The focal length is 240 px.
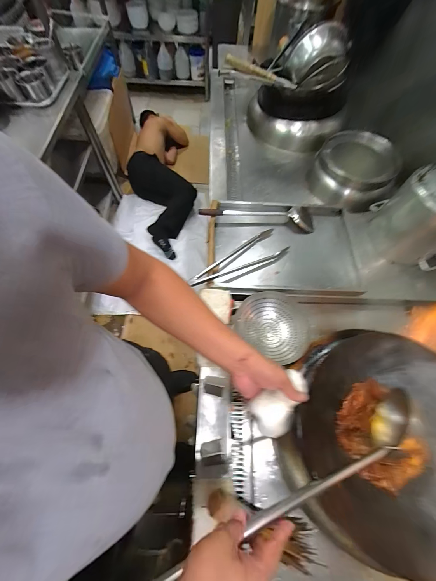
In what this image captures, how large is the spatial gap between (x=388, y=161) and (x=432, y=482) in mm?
1234

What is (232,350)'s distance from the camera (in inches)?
16.77

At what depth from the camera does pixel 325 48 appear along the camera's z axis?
37.32 inches

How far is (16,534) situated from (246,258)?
30.55 inches

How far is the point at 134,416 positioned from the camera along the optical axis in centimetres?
29.7

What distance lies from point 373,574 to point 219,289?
797mm

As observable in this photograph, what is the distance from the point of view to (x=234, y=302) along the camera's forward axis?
81.9 centimetres

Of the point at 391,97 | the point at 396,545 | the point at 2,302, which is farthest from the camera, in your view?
the point at 391,97

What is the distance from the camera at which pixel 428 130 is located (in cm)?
124.6

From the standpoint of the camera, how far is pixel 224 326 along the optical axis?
1.453 ft

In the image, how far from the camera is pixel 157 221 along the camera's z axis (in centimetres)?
179.0

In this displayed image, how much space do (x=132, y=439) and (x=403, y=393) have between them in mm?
560

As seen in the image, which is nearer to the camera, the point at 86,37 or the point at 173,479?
the point at 173,479

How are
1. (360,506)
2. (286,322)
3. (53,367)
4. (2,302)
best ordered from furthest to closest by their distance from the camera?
(286,322) > (360,506) > (53,367) > (2,302)

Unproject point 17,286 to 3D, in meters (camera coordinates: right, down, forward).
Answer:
(-0.150, -0.003, 0.176)

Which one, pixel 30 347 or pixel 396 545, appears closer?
pixel 30 347

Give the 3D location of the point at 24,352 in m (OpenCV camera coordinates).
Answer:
(-0.146, 0.047, 0.178)

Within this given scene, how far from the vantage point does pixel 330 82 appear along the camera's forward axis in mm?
1064

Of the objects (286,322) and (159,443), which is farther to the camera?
(286,322)

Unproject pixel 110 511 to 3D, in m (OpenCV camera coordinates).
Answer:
(-0.118, 0.243, 0.259)

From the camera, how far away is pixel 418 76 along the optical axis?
41.47 inches

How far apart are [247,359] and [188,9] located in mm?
2644

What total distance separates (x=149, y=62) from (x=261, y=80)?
165.6 cm
